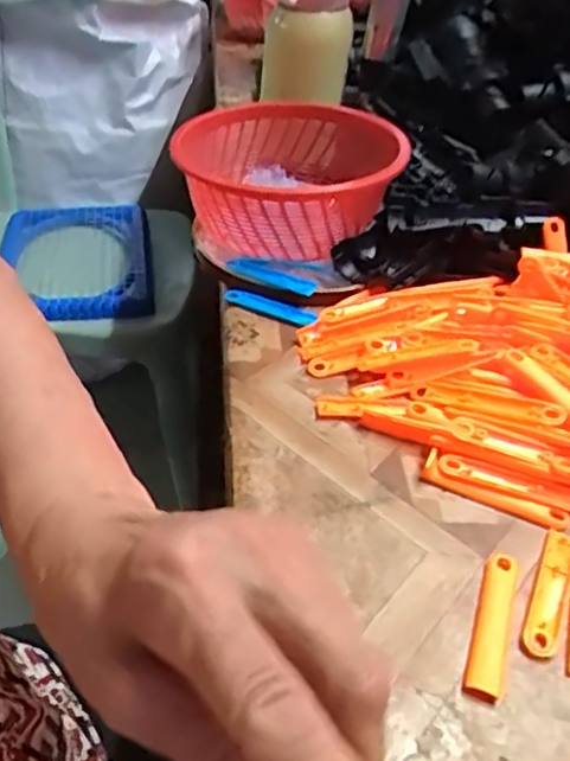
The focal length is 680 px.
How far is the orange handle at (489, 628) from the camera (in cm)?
31.4
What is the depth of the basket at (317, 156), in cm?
56.6
